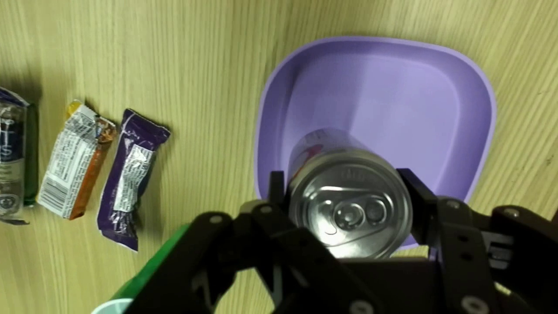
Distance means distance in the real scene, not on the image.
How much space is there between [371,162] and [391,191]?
1.5 cm

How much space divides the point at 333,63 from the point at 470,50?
0.346ft

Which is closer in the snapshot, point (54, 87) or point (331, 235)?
point (331, 235)

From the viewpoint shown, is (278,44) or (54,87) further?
(54,87)

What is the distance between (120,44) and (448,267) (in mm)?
298

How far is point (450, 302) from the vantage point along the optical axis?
2.81 inches

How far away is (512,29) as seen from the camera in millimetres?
240

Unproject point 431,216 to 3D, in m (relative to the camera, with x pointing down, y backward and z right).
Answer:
(0.023, -0.126, 0.059)

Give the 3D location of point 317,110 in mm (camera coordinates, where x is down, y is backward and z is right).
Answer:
(-41, -282, 32)

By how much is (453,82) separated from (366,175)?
0.569ft

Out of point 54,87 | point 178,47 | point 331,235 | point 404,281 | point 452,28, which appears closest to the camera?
point 404,281

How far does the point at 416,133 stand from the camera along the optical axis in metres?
0.28

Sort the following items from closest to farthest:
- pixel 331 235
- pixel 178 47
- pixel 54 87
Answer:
pixel 331 235 → pixel 178 47 → pixel 54 87

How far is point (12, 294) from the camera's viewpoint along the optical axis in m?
0.42

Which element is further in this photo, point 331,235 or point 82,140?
point 82,140

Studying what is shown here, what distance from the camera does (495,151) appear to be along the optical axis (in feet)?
0.91

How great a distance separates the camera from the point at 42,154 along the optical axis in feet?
1.09

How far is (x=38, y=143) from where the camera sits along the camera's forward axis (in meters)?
0.33

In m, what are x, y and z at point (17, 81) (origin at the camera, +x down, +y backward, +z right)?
(-0.071, -0.304, -0.250)

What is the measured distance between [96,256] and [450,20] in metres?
0.43

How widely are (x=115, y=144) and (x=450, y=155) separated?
1.034 feet

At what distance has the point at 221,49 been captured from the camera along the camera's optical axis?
0.27 meters

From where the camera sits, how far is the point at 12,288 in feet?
1.37
